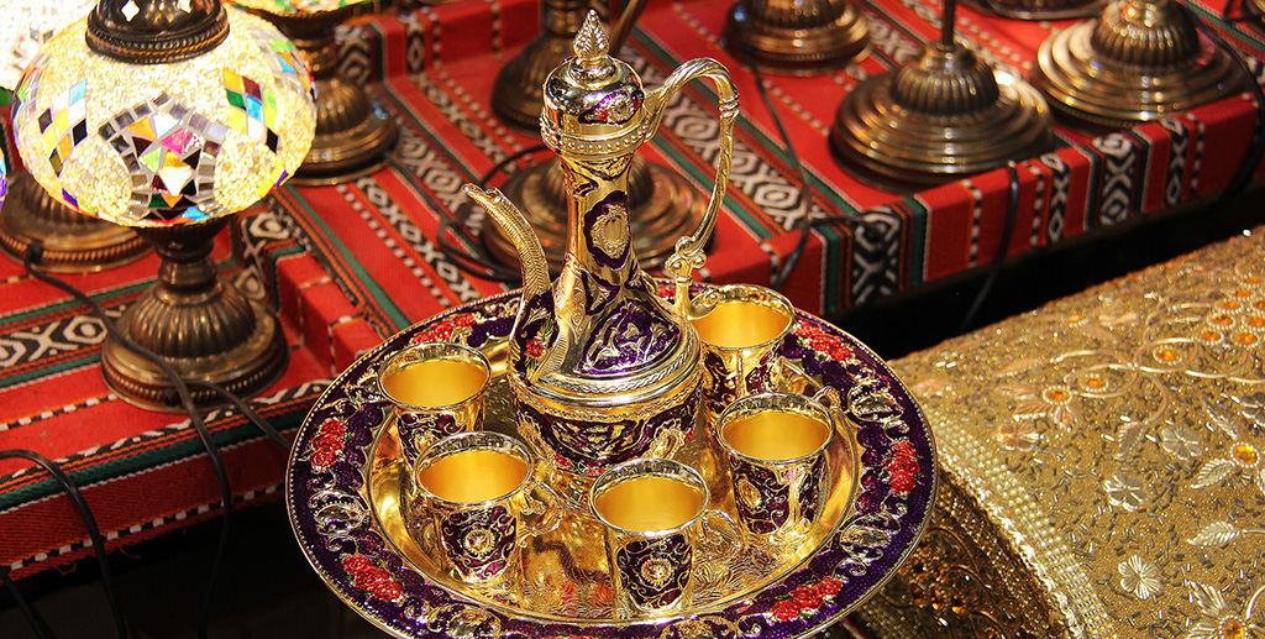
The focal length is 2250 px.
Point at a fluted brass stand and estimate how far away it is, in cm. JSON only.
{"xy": [193, 328], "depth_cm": 136.2}
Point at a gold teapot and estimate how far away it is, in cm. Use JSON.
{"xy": [602, 293], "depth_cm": 106.5}
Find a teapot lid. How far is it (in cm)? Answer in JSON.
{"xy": [593, 100], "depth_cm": 101.3}
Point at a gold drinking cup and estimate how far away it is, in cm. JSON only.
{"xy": [650, 532], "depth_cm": 100.6}
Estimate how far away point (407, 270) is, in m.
1.46
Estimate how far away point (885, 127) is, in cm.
156.9
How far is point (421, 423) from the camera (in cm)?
109.0
